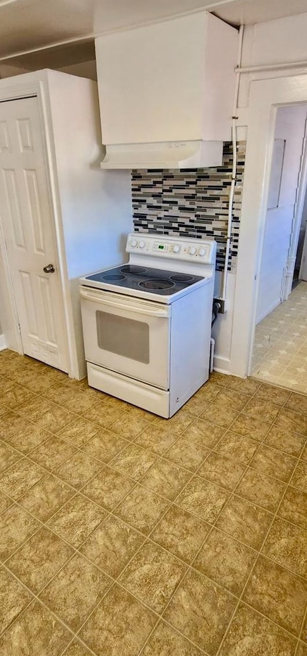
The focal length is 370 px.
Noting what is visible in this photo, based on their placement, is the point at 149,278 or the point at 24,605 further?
the point at 149,278

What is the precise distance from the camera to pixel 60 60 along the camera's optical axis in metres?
2.67

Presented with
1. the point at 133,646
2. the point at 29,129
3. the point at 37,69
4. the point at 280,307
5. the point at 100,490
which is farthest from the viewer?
the point at 280,307

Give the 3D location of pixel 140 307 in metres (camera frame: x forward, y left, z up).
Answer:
(2.08, 0.07, 0.12)

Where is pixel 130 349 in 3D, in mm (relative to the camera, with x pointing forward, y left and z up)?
(2272, 140, -126)

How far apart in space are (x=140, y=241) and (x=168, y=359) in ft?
3.32

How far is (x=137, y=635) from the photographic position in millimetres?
1311

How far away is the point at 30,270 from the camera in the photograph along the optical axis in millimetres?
2682

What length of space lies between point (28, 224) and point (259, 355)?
2.06m

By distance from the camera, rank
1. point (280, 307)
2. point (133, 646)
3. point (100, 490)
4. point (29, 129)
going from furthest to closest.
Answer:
point (280, 307), point (29, 129), point (100, 490), point (133, 646)

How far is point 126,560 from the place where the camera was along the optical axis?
154 cm

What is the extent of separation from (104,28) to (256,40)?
85 centimetres

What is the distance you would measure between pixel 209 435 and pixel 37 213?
180 cm

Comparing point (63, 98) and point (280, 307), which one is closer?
point (63, 98)

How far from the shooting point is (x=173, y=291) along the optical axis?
2111 millimetres

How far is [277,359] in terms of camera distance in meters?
3.01

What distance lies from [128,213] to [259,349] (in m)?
1.58

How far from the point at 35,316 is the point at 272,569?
2.18m

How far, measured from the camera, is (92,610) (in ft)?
4.54

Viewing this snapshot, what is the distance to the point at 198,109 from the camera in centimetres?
184

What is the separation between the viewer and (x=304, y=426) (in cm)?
226

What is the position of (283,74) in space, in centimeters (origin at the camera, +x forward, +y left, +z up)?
(194, -71, 140)

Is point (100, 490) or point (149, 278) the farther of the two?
point (149, 278)
